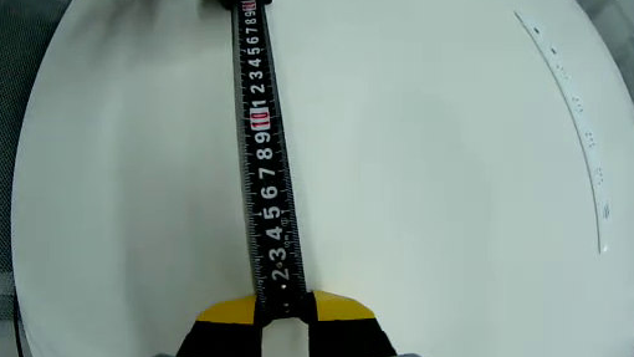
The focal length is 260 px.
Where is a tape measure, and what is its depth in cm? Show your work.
Pixel: (272, 227)
Edges: (241, 162), (286, 156)
Size in the image = √((286 - 241)² + (162 - 156)²) = 45 px
Real size ≈ 2.2 cm
Depth = focal length × real size / size in the image = 260 × 2.2 / 45 = 12.7 cm
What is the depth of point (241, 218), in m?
0.14
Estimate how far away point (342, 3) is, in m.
0.17
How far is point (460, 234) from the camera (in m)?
0.13
